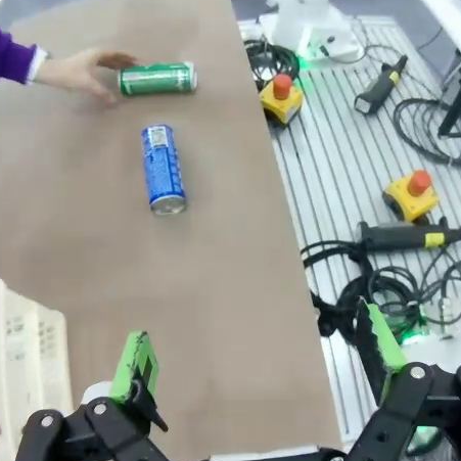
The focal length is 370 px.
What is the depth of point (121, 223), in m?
0.535
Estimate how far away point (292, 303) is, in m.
0.487
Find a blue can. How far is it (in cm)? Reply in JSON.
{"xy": [166, 191], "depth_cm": 49.6}
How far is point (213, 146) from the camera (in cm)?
58.4
